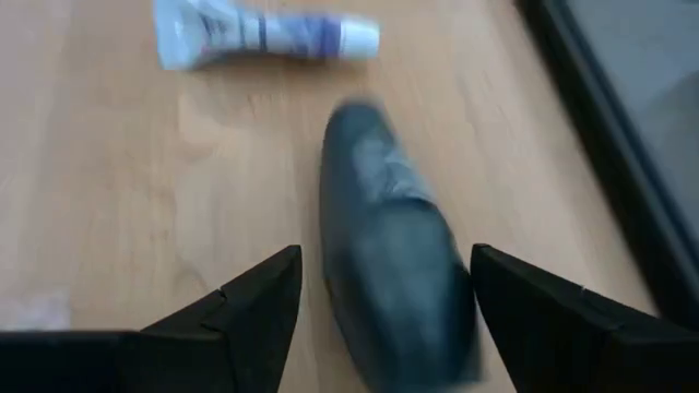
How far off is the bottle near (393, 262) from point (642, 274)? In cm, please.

~14.3 cm

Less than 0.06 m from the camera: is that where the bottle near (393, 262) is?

No.

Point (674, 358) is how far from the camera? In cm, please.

The camera is 4.5 cm from point (674, 358).

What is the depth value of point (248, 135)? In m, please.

Roughly 0.152 m.

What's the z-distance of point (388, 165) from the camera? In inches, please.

The camera is 4.7 in from point (388, 165).

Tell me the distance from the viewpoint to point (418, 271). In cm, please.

10.0 cm from the camera.

